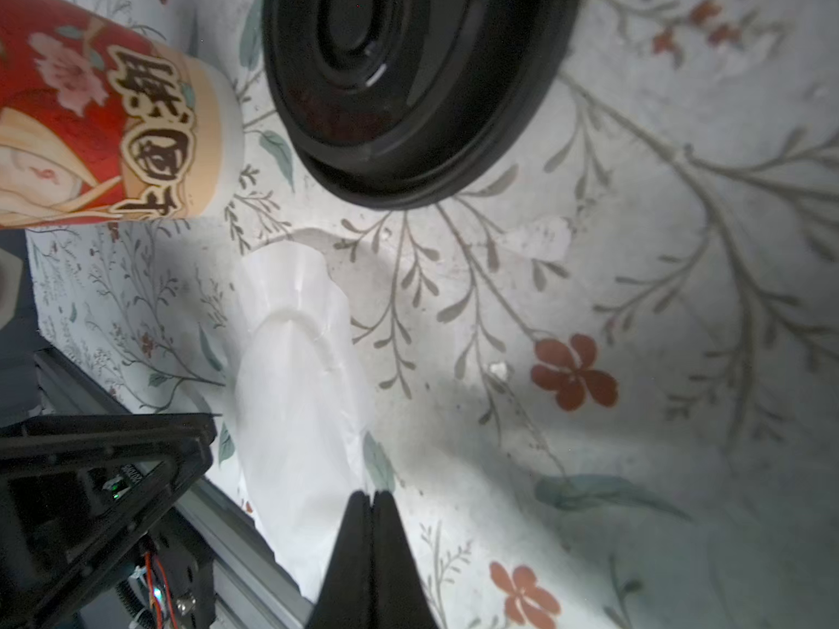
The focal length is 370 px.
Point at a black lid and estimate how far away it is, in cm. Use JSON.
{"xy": [412, 72], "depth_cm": 8.2}
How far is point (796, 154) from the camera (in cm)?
6.3
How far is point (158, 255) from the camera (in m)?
0.21
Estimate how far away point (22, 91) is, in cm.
9.4
